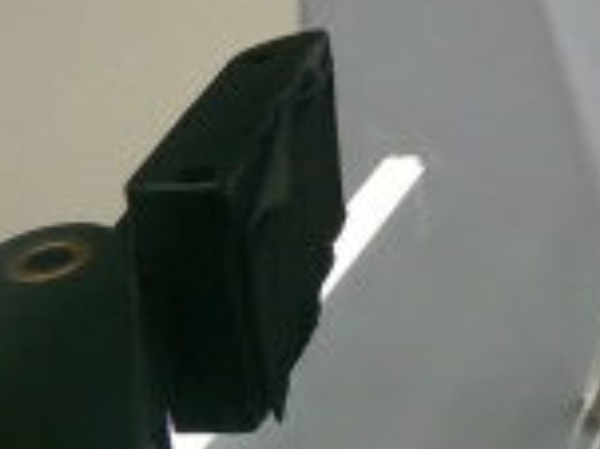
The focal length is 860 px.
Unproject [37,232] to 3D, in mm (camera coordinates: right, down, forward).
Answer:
(-22, 0, 84)

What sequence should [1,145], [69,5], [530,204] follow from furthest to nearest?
[69,5] > [1,145] > [530,204]

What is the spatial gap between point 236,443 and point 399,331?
37 mm

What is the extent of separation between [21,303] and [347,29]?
0.18 meters

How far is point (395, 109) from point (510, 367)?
7.6 cm

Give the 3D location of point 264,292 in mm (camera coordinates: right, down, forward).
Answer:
(-3, 6, 84)

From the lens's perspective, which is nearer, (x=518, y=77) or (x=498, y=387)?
(x=498, y=387)

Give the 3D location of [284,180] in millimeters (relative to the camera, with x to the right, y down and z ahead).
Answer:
(-1, -4, 89)

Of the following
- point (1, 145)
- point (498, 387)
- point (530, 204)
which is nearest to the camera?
point (498, 387)

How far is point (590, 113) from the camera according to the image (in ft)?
0.69

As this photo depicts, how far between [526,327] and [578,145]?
5.4 centimetres

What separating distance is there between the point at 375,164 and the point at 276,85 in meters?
0.12

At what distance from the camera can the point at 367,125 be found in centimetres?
21.6

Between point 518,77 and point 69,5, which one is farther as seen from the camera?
point 69,5

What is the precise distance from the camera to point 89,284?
0.08 m

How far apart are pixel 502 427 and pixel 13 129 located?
0.446ft

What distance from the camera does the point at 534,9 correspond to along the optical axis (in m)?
0.24

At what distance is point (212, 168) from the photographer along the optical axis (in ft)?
0.26

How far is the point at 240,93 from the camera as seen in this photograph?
0.09m

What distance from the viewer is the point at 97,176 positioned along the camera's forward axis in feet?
0.70

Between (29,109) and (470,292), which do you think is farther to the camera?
(29,109)

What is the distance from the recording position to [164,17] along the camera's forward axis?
0.807ft

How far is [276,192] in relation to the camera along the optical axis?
0.285 feet
